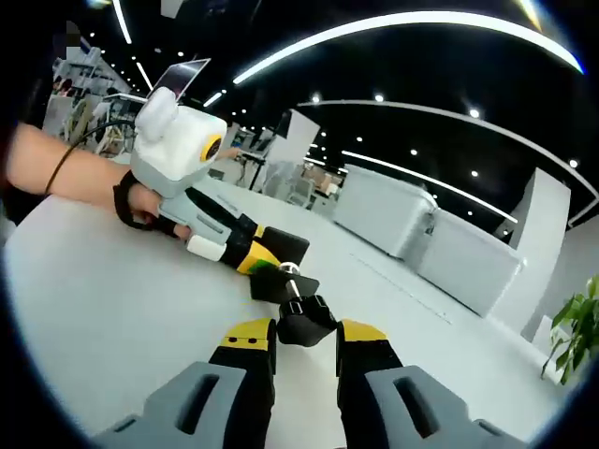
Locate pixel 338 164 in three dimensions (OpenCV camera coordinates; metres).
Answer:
(0.765, -1.623, 5.026)

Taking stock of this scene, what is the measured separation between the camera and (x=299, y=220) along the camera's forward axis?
60.2cm

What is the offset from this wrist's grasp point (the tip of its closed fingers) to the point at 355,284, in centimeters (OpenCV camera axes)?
(6.0, 3.7, 16.7)

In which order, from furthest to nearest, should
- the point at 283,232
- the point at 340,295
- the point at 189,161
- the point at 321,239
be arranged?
the point at 321,239 → the point at 340,295 → the point at 283,232 → the point at 189,161

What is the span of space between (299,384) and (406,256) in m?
0.794

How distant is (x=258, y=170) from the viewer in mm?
1851

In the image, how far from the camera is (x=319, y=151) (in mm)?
5032

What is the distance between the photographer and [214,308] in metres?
0.121

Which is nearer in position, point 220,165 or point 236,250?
point 236,250

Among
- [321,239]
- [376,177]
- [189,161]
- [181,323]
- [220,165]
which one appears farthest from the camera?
[220,165]

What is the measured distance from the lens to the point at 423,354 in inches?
6.35

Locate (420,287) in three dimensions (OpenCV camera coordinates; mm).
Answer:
(304, 170, 461)

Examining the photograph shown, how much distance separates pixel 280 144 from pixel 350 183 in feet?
12.408

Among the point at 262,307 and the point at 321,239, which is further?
the point at 321,239

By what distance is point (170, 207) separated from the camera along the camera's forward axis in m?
0.127

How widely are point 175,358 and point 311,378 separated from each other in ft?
0.267

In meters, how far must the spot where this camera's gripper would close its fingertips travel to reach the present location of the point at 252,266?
0.080

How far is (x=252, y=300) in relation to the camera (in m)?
0.152

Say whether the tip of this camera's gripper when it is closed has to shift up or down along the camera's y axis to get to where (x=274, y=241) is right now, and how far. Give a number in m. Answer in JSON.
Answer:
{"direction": "up", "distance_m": 0.039}

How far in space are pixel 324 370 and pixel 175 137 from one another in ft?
0.636

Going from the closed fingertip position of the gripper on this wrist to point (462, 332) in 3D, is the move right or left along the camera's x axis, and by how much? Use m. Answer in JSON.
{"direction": "right", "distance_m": 0.287}

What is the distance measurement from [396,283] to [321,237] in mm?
224

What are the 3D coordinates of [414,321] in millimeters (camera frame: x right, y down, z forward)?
(156, 143, 241)

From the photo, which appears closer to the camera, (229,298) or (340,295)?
(229,298)

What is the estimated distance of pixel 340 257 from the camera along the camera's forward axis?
0.407 metres

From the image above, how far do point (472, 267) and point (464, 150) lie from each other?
11.879 ft

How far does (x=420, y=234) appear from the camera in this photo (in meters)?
0.728
